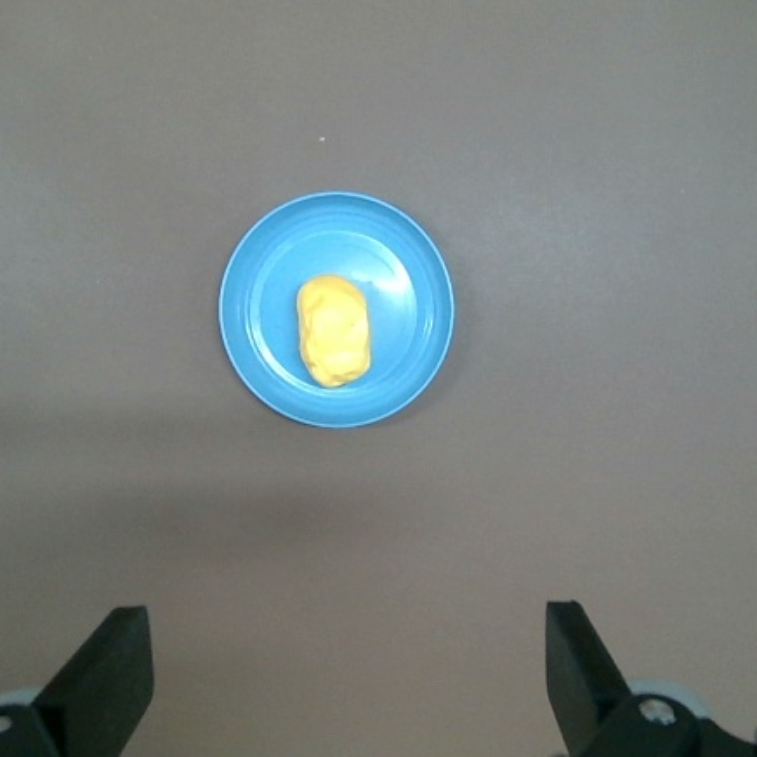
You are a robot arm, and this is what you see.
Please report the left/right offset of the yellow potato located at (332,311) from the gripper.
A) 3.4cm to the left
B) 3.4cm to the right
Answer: A
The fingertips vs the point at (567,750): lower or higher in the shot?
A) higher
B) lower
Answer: A
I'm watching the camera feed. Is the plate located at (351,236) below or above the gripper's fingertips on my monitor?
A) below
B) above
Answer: B
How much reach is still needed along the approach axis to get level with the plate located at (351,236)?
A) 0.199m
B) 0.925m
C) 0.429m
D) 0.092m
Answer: C
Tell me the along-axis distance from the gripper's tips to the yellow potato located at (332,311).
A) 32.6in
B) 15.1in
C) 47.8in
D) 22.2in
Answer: B
